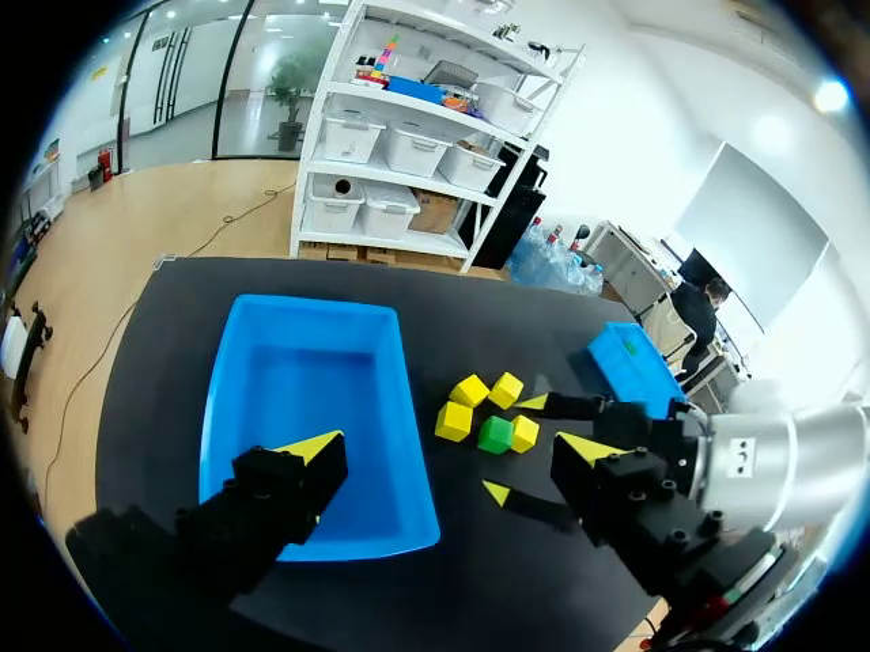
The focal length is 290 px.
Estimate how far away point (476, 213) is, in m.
1.791
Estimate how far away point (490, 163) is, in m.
1.359
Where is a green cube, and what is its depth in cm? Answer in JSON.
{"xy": [496, 431], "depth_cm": 29.8}
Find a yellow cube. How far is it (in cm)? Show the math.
Location: (454, 417)
Edges: (448, 439), (460, 404)
Span in pixels = sqrt((460 - 448)**2 + (439 - 404)**2) = 37 px
Actual span ~ 4.0 cm
Distance = focal length * actual span / span in pixels = 290 * 4.0 / 37 = 31.4 cm
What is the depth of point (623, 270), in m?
2.634
